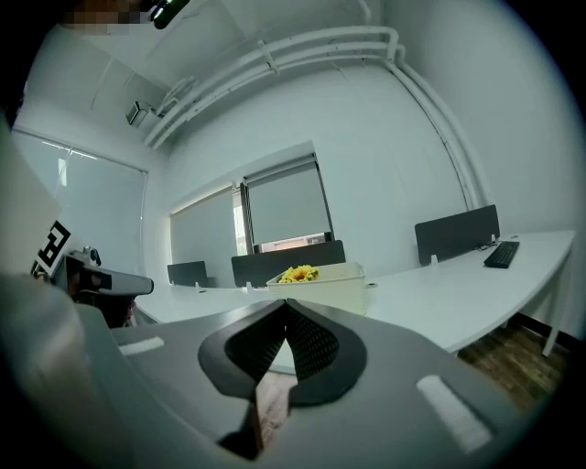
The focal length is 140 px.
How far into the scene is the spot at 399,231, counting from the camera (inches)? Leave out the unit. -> 29
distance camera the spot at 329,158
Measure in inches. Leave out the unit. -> 35
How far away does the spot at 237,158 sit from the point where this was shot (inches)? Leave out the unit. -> 44
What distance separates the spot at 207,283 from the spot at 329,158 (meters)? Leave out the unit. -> 1.41
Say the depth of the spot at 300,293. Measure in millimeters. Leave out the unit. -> 436
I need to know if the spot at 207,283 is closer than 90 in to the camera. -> Yes.
